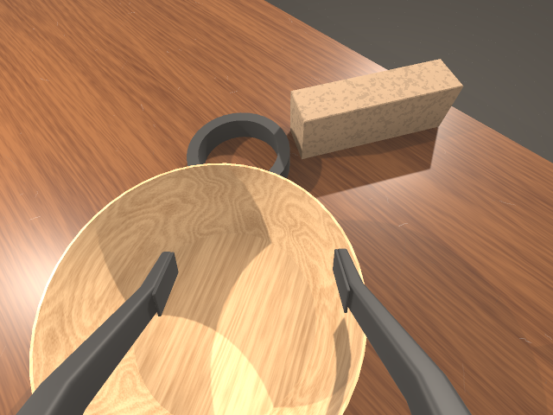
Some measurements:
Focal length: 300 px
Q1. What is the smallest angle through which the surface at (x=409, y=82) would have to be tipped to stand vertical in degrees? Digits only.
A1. 90

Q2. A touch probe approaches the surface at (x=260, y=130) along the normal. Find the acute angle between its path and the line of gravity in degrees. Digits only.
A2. 89

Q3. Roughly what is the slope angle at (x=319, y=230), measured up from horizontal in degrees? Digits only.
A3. 80

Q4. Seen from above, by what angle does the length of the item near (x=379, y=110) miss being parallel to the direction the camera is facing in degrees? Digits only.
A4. 78

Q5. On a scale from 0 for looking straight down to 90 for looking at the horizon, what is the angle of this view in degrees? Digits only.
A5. 29

